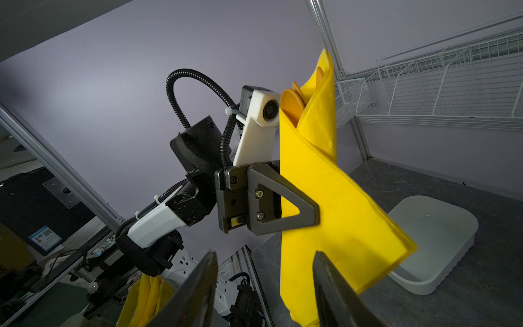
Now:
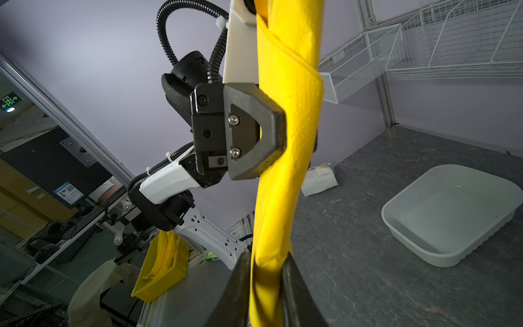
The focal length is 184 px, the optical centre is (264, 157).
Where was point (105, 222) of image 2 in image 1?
[81, 268]
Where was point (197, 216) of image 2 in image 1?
[186, 258]
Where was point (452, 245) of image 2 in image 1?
[428, 273]
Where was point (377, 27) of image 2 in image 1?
[346, 79]
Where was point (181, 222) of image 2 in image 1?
[170, 266]
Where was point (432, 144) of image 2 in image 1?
[403, 176]
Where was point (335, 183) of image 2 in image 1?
hidden
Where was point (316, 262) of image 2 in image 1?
hidden
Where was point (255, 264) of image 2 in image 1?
moved
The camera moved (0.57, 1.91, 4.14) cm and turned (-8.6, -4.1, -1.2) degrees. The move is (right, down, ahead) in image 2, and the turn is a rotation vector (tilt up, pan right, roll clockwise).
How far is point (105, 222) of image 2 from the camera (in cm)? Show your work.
Match in image 1: (81, 268)
Lens distortion: small, but non-square pixels can throw off triangulation
Depth ~ 71.9 cm
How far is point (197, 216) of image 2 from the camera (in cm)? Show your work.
Match in image 1: (186, 258)
Lens distortion: small, but non-square pixels can throw off triangulation
Depth ~ 45.3 cm
